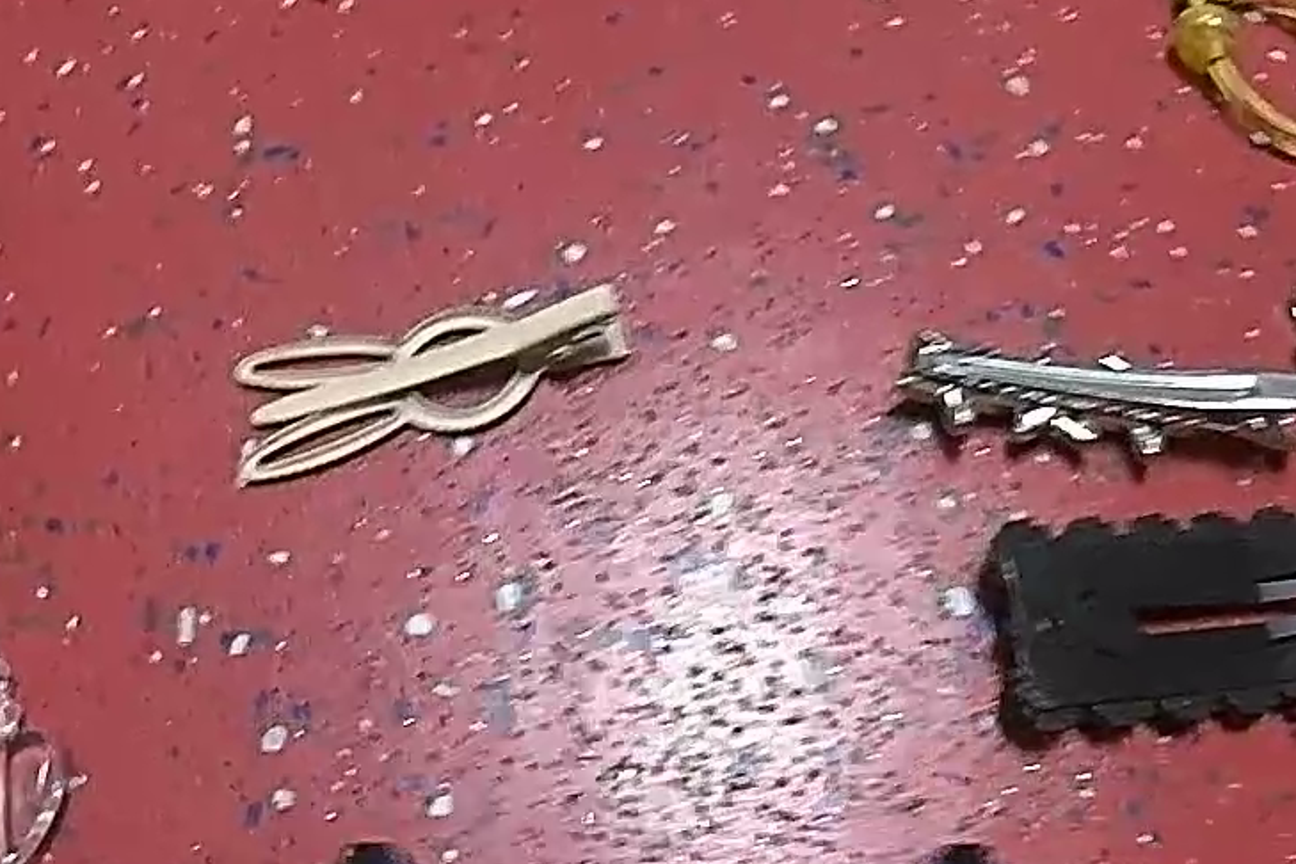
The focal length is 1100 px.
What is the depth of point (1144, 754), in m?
0.132
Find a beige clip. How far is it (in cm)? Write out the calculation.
Position in the image: (422, 392)
Endpoints: (249, 420), (624, 329)
Apparent size = √((624 - 249)² + (420 - 329)²) = 386 px
Physical size ≈ 5.4 cm
Distance from the camera = focal length · physical size / apparent size = 1100 · 5.4 / 386 = 15.4 cm
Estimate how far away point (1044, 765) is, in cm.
13.1
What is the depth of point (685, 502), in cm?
14.3
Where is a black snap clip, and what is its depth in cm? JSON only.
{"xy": [1248, 614], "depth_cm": 13.5}
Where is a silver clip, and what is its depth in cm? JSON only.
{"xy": [1113, 411], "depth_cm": 14.3}
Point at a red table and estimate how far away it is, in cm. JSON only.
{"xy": [653, 79], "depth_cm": 17.0}
